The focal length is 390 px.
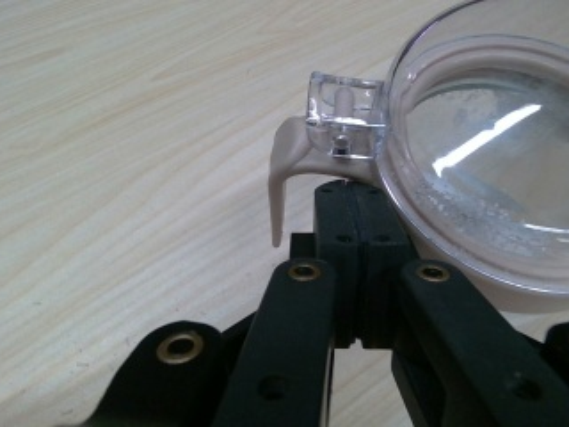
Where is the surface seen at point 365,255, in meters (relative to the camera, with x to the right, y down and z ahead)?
(0.018, 0.009, 0.082)

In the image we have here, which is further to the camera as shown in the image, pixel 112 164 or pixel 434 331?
pixel 112 164

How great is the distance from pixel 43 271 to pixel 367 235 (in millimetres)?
170

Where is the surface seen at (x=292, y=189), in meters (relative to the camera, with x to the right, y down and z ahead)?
(0.005, -0.012, 0.199)

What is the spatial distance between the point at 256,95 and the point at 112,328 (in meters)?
0.14

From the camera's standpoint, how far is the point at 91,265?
0.19 metres

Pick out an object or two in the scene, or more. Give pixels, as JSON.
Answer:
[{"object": "see-through lid", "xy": [532, 161]}]

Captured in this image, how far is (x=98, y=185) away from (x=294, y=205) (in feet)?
0.34

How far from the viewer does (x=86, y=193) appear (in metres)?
0.21

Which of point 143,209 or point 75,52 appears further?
point 75,52

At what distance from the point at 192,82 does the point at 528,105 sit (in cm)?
19.0

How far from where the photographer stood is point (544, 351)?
5.6 cm

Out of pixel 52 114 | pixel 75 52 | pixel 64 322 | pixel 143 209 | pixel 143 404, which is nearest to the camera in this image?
pixel 143 404

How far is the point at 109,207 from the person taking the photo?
0.20m

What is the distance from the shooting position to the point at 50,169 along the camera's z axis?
0.708 feet

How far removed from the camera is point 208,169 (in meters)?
0.21

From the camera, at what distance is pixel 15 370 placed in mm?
171

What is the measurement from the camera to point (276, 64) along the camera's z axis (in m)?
0.24
